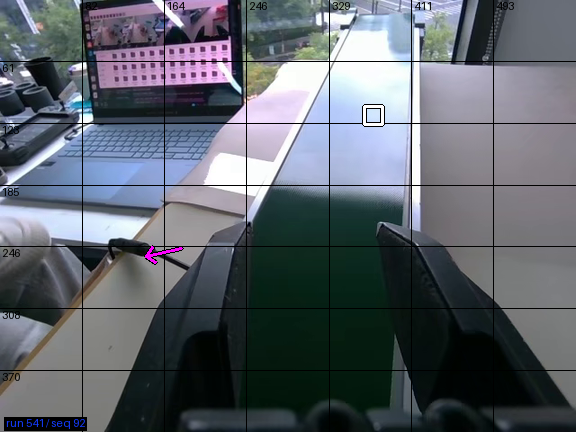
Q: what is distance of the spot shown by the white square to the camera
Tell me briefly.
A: Maybe 0.243 m.
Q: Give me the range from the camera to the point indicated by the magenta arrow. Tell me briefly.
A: Roughly 0.277 m from the viewpoint.
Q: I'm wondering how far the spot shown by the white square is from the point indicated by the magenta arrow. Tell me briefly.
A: Roughly 0.200 m in a straight line.
